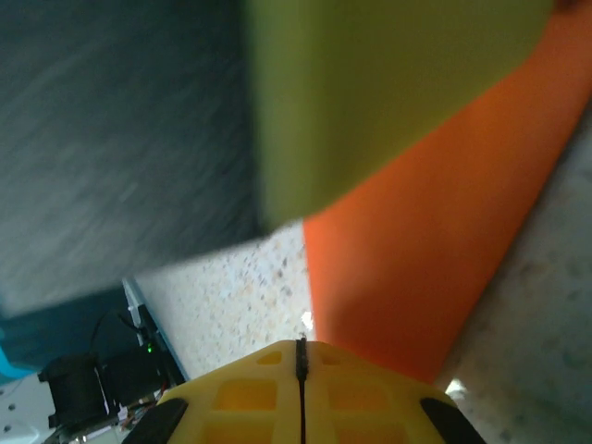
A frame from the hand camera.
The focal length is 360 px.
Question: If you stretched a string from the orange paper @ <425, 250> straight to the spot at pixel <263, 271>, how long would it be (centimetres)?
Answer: 9

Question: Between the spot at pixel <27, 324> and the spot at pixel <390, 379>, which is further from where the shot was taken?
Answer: spot at pixel <27, 324>

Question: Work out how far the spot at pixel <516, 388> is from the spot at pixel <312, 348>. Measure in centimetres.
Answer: 4

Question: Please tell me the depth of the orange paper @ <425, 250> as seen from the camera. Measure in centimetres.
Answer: 6

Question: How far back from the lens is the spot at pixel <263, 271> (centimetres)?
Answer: 15

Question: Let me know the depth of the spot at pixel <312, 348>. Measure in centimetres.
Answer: 8

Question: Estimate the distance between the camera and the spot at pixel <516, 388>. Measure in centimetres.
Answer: 7

